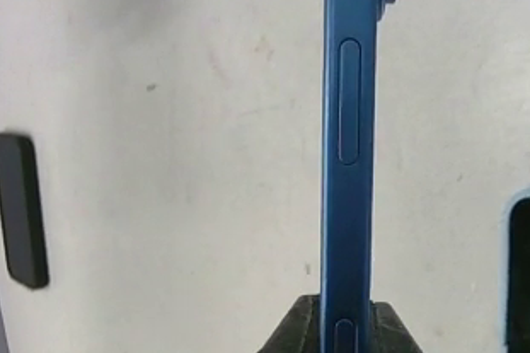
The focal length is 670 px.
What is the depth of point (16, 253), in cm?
66.1
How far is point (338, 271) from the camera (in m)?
0.106
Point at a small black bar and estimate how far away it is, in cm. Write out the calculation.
Location: (21, 208)
Edge pixels: (11, 135), (29, 287)
Apparent size = √((29 - 11)² + (287 - 135)²) = 153 px
Physical size ≈ 14.7 cm
Depth = focal length · physical size / apparent size = 670 · 14.7 / 153 = 64.4 cm
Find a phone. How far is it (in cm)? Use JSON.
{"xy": [348, 132], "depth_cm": 10.2}
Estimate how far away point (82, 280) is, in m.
0.595
